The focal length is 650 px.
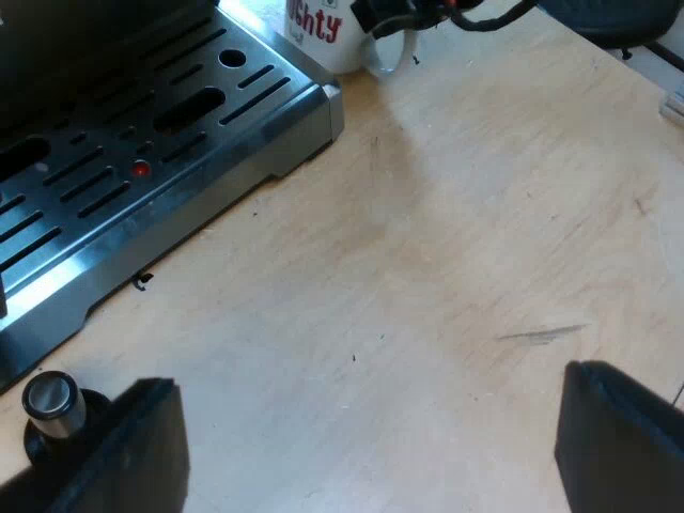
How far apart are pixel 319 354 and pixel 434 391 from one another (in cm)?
7.8

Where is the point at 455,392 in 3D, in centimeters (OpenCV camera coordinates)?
(6.7, 7.7, 41.7)

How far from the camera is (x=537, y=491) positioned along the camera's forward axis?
0.39 m

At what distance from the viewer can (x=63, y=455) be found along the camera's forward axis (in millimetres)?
88

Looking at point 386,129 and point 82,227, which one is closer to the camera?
point 82,227

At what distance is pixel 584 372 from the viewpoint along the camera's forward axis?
4.30 inches

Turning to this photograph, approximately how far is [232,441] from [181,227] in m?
0.14

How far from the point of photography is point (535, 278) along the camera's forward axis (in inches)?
18.72

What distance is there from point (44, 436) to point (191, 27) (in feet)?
0.96

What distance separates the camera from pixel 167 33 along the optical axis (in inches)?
18.05

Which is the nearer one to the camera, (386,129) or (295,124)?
(295,124)

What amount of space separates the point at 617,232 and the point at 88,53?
0.41 metres

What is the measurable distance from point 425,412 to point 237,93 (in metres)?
0.24

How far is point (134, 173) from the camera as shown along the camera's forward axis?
395 millimetres

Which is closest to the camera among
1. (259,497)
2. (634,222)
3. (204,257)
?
(259,497)

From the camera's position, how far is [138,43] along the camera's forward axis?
449 millimetres

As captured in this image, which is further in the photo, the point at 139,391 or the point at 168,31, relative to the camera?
the point at 168,31

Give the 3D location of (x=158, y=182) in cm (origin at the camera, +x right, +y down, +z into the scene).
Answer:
(-11.6, -5.5, 39.4)

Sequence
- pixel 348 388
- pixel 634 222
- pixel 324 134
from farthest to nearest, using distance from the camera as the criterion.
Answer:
1. pixel 634 222
2. pixel 324 134
3. pixel 348 388

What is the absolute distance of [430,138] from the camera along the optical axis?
531 millimetres

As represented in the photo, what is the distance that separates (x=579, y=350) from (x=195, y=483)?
0.27 metres

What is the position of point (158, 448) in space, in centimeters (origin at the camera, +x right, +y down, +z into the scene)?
(-3.1, 2.8, 10.5)

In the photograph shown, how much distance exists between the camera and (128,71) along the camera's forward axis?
436 millimetres
